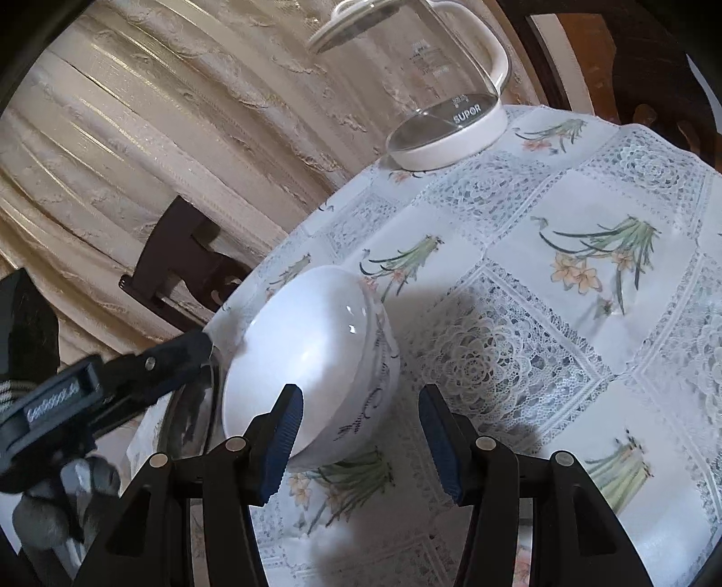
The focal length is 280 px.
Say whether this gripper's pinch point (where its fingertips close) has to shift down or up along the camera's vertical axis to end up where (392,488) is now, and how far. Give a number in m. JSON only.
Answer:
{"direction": "down", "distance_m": 0.046}

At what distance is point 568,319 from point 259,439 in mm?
137

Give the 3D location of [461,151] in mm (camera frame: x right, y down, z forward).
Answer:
(91, -154, 214)

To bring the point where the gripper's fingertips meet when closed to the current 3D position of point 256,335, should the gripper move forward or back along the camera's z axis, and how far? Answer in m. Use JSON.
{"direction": "forward", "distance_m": 0.042}

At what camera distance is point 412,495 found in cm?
10.9

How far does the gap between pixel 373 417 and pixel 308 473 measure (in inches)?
3.16

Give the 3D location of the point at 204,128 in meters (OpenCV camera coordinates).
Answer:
(-0.273, -0.326, 0.336)

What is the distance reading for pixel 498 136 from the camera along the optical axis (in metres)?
0.204

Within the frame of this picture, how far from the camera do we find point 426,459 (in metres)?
0.116

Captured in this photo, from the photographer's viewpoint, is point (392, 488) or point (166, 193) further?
point (166, 193)

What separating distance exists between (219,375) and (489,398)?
17.9 cm

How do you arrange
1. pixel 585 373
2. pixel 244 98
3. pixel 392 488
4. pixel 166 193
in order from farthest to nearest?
pixel 166 193 > pixel 244 98 > pixel 392 488 > pixel 585 373

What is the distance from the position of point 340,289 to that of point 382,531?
0.421ft

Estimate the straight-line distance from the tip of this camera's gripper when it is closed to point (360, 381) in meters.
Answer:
0.035

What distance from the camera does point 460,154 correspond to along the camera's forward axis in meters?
0.215

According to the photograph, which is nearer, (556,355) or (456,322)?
(556,355)

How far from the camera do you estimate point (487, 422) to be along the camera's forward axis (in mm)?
108

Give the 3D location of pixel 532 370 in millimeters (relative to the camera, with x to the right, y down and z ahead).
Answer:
(75, 23, 106)

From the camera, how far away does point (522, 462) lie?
6.8 centimetres

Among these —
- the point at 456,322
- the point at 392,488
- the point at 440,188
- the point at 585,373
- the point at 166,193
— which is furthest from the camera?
the point at 166,193

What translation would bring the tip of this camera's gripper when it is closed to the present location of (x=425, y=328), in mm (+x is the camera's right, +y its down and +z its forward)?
(35, -31, 28)

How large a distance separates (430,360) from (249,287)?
0.298m

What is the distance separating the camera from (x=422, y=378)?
14.2 cm

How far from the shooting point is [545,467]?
0.064 m

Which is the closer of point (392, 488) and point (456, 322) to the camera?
point (392, 488)

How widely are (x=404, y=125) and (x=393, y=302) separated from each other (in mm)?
253

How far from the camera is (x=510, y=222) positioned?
15.4cm
